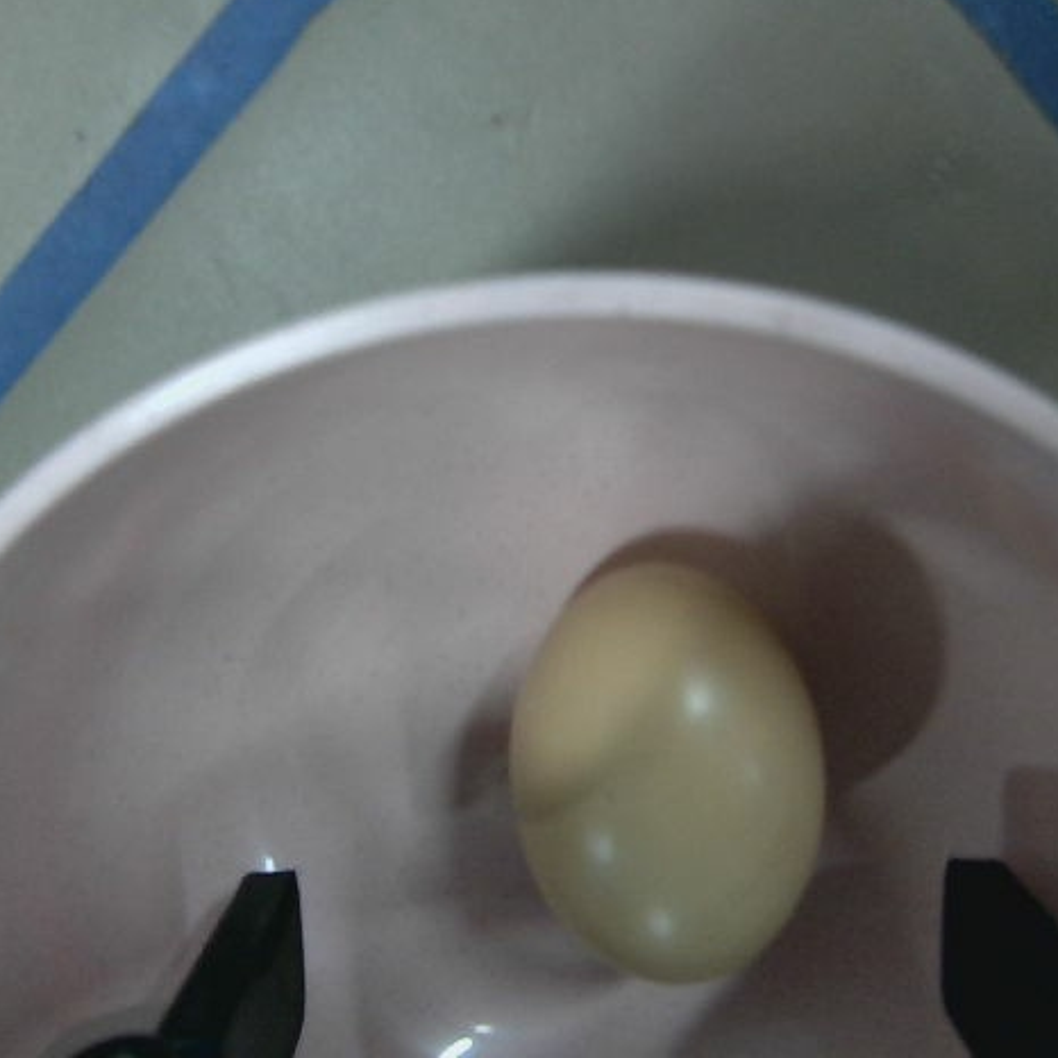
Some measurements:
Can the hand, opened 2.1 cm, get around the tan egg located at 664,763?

no

